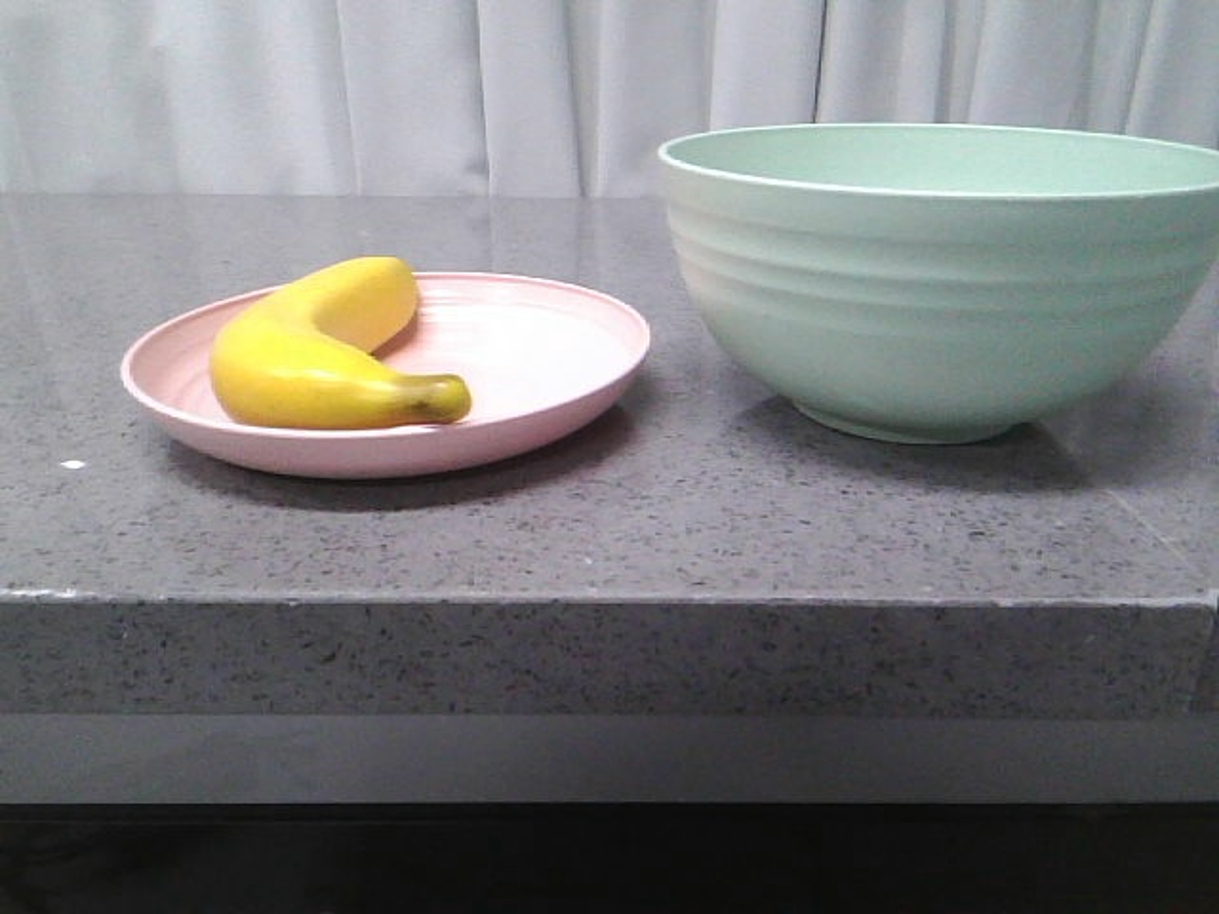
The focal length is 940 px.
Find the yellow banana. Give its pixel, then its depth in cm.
(303, 357), 28.5 cm
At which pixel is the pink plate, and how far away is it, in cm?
(539, 353), 42.9 cm
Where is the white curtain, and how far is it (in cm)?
(99, 98), 80.5 cm
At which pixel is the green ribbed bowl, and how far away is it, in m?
(892, 284), 0.270 m
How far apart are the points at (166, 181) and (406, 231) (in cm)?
21.8
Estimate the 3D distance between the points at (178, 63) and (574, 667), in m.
0.766
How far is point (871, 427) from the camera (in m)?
0.339
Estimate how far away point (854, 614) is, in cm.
25.2
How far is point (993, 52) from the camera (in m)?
0.783
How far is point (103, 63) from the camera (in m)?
0.795
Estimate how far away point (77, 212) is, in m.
0.847
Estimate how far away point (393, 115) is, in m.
0.809
